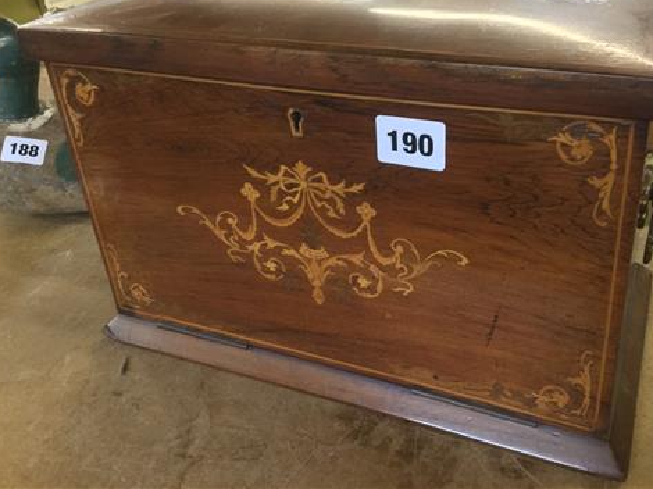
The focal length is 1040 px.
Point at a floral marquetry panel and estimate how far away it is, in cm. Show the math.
Location: (368, 232)
Edge pixels: (77, 157), (623, 295)
Apparent size = √((623 − 77)² + (295 − 157)²) = 563 px
Real size ≈ 33.5 cm
Distance = focal length × real size ÷ apparent size = 1040 × 33.5 ÷ 563 = 61.9 cm
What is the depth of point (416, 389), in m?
0.661
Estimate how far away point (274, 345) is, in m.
0.697
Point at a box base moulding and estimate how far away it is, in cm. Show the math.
Location: (418, 399)
Edge pixels: (106, 332), (631, 416)
Apparent size = √((631 − 106)² + (416 − 332)²) = 532 px
Real size ≈ 34.2 cm
Distance = focal length × real size ÷ apparent size = 1040 × 34.2 ÷ 532 = 66.9 cm
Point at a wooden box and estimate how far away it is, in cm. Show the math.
Location: (360, 231)
Edge pixels: (27, 47), (643, 270)
Apparent size = √((643 − 27)² + (270 − 47)²) = 655 px
Real size ≈ 38.5 cm
Distance = focal length × real size ÷ apparent size = 1040 × 38.5 ÷ 655 = 61.1 cm
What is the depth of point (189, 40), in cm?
59.0
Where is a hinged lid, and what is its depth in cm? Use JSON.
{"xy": [395, 14], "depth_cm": 58.8}
